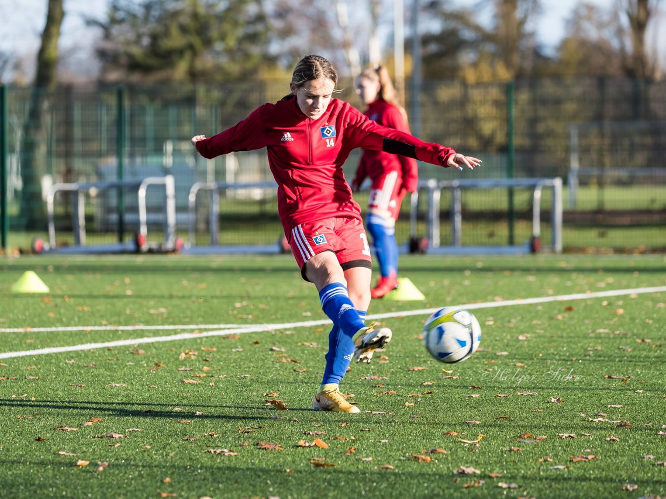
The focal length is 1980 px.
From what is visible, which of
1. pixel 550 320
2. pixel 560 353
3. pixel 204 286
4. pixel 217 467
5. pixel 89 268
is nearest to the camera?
pixel 217 467

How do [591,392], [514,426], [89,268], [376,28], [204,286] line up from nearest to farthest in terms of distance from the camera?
1. [514,426]
2. [591,392]
3. [204,286]
4. [89,268]
5. [376,28]

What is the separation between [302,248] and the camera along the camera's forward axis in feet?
33.5

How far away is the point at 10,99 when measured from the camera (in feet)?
129

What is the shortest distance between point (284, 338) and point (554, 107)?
24746 mm

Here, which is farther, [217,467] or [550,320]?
[550,320]

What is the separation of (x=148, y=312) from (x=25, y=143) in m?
22.1

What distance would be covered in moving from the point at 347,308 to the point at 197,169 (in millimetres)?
32411

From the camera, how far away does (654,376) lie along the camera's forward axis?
11584 millimetres

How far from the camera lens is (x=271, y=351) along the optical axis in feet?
44.9

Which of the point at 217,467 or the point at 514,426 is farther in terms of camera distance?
the point at 514,426

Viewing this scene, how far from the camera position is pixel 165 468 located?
764 centimetres

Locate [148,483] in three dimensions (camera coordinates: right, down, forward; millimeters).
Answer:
(-674, 854, 7234)

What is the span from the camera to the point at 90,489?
23.3ft

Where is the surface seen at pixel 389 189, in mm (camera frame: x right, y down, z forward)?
(544, -581, 19201)

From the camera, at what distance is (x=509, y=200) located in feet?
118

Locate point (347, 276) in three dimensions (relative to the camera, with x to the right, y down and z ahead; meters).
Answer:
(0.08, 0.14, 10.40)

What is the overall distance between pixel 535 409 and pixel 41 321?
7.98 metres

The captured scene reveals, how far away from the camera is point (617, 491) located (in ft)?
22.8

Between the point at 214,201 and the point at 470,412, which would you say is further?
the point at 214,201

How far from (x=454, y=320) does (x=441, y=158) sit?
871 mm

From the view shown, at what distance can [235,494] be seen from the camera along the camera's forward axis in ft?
22.8

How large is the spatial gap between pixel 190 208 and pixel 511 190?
580 cm
